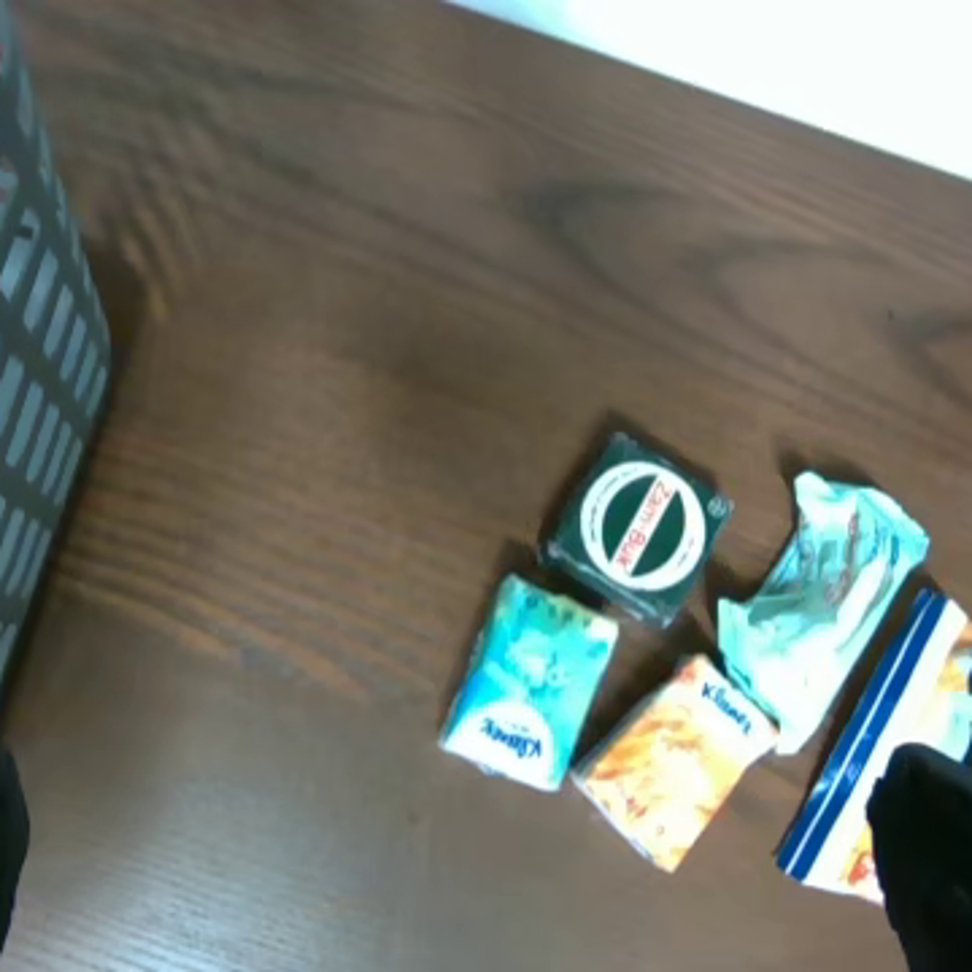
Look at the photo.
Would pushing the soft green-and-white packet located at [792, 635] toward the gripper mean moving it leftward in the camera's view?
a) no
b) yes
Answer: b
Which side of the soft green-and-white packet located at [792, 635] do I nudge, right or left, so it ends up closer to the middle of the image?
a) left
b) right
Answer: b
